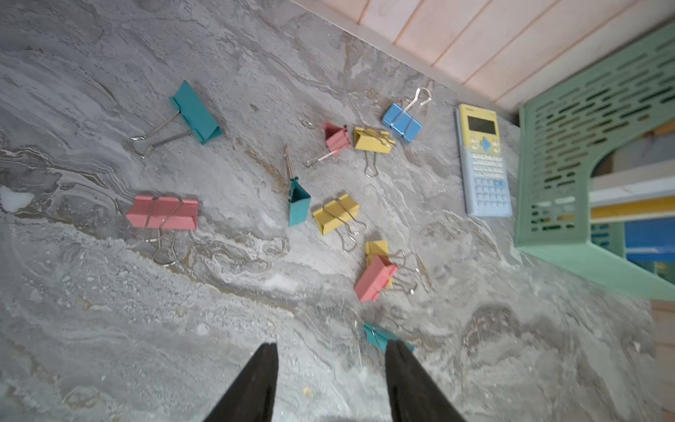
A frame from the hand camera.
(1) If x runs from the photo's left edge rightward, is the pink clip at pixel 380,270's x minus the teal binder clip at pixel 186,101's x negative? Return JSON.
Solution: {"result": "no"}
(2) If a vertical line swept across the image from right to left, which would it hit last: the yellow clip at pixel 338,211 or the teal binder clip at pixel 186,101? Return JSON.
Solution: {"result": "the teal binder clip"}
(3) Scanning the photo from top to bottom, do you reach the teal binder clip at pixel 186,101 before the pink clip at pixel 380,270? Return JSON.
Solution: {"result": "yes"}
